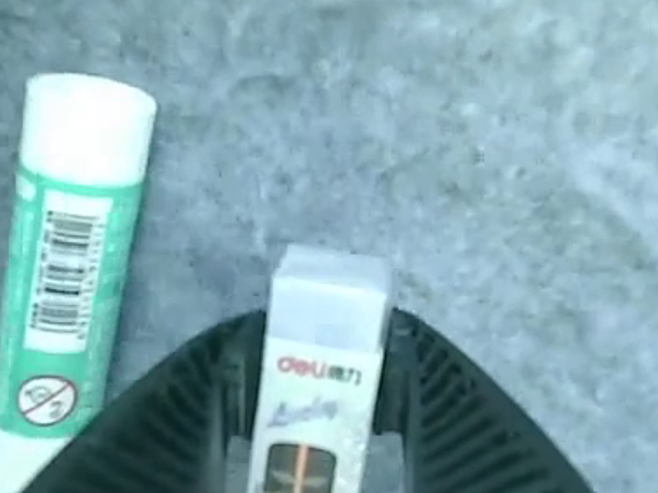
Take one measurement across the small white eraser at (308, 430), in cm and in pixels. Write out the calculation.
Physical size ≈ 1.7 cm
Edge pixels: (254, 422), (368, 440)
Size in the image = √((368 - 254)² + (440 - 422)²) = 115 px
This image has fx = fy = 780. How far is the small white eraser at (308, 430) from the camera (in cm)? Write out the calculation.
Distance from the camera = focal length · physical size / size in the image = 780 · 1.7 / 115 = 11.5 cm
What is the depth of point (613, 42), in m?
0.130
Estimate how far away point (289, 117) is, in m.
0.136
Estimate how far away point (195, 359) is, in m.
0.113
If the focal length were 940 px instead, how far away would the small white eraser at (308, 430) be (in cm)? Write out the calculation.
Distance from the camera = focal length · physical size / size in the image = 940 · 1.7 / 115 = 13.9 cm
